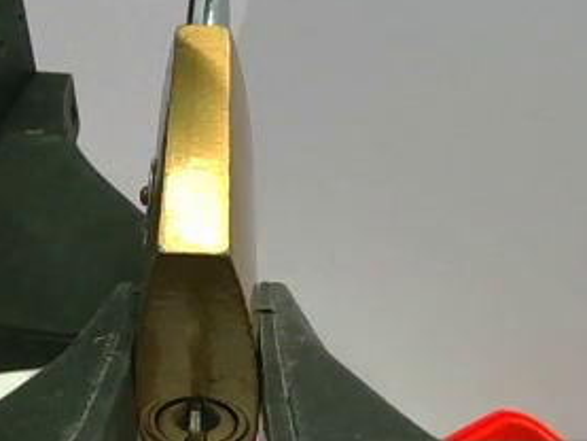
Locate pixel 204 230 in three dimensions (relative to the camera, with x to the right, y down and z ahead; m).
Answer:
(-0.011, 0.001, 0.101)

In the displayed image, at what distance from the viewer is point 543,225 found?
0.683 meters

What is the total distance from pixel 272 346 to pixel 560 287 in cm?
60.6

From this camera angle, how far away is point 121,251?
0.187 meters

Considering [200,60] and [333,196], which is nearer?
[200,60]

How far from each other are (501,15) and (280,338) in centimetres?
62.1

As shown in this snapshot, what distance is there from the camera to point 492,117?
0.703 meters

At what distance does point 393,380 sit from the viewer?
81.5cm

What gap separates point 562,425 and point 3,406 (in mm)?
668

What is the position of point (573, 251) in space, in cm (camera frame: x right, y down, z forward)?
(21.8, 2.4, 66.8)

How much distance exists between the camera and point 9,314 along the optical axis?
0.173 m

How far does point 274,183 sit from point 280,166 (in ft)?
0.068

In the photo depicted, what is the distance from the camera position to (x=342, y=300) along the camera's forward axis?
0.850 meters

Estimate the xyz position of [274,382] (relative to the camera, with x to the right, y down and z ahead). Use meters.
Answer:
(-0.002, 0.020, 0.102)

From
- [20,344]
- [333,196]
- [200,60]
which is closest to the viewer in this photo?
[200,60]

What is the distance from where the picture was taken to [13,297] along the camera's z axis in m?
0.176

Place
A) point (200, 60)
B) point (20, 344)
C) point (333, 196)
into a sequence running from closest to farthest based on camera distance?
point (200, 60), point (20, 344), point (333, 196)

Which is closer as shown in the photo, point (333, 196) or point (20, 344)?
point (20, 344)

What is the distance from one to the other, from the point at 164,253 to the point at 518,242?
63.4cm

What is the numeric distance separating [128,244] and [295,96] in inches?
27.02

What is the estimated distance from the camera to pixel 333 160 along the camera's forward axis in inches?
32.77

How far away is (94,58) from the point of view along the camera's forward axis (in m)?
0.792
